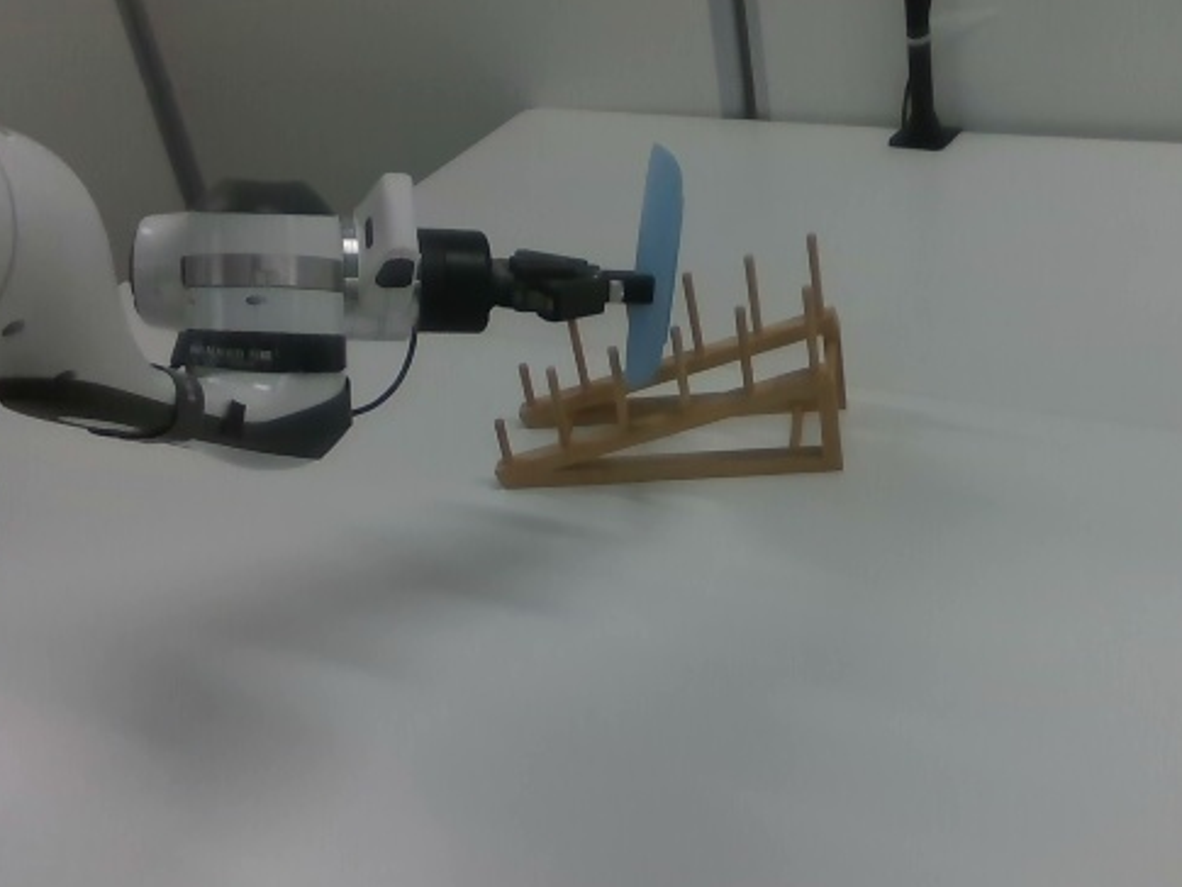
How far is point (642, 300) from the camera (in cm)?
111.3
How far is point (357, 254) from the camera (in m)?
1.006
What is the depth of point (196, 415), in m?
0.840
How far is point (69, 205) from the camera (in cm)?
71.8
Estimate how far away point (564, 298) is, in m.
1.043
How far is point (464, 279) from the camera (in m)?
1.038
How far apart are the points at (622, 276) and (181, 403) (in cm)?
37.2
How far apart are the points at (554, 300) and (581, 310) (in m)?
0.030
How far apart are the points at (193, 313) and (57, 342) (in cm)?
18.1
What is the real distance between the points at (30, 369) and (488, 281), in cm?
36.3
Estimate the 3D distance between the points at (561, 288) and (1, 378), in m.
0.392
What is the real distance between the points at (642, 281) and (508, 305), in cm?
10.9
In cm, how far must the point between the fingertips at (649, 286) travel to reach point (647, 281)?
1.5
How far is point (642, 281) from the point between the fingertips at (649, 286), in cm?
1.7
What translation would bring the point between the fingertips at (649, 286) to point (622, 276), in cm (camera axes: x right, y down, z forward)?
-1.9, -0.5, -1.9
